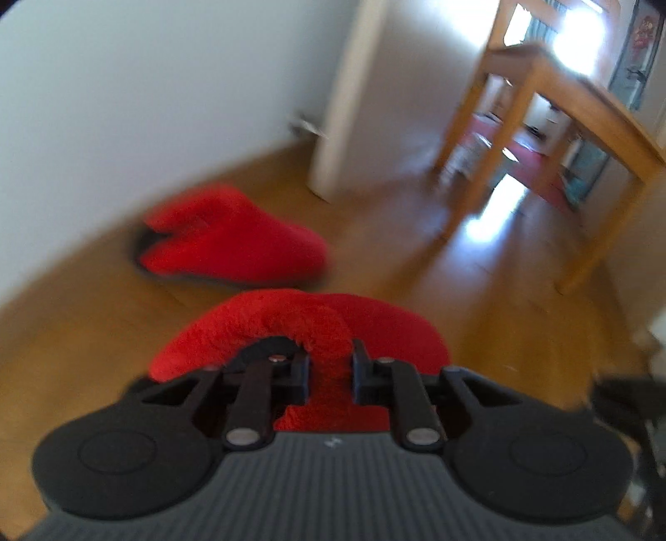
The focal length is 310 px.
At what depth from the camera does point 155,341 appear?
0.915ft

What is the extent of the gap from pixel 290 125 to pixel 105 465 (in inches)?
23.61

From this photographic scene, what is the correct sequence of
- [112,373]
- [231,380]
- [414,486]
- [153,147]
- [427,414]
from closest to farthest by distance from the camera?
1. [414,486]
2. [427,414]
3. [231,380]
4. [112,373]
5. [153,147]

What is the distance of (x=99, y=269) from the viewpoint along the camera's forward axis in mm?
308

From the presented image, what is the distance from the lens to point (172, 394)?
0.254 feet

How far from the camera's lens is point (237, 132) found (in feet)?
1.471

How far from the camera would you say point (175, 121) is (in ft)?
1.120

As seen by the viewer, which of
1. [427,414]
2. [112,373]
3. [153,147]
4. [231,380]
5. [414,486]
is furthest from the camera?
[153,147]

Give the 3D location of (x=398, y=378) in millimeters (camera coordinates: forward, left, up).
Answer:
(90, -19, -32)

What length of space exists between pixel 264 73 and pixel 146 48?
0.730 ft

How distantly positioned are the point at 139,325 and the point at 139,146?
0.228 m

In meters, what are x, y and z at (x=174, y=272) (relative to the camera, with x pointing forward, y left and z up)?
(0.341, 0.197, 0.003)

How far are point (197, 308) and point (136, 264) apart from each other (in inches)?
4.24

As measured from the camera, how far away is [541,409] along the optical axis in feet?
0.202

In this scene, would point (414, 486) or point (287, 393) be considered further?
point (287, 393)

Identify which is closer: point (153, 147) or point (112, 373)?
point (112, 373)

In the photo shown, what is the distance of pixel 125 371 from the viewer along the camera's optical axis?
0.243 m

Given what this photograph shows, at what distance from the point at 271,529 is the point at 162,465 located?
0.026 m

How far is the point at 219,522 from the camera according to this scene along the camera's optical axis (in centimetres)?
3.5

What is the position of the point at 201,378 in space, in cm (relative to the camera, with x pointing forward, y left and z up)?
(8.4, 4.1, -3.1)

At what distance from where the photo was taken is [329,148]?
1.593 ft

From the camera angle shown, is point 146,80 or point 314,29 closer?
point 146,80

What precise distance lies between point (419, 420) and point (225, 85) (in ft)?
1.560
